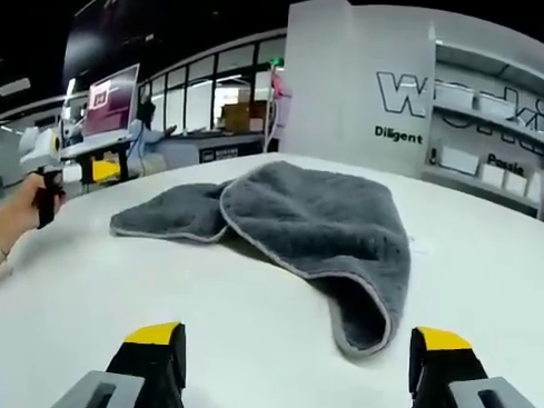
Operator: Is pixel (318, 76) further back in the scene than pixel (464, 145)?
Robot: yes
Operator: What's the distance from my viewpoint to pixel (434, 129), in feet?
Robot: around 6.2 ft
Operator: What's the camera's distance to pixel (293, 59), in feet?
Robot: around 8.1 ft
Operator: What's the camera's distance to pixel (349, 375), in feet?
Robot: around 0.4 ft
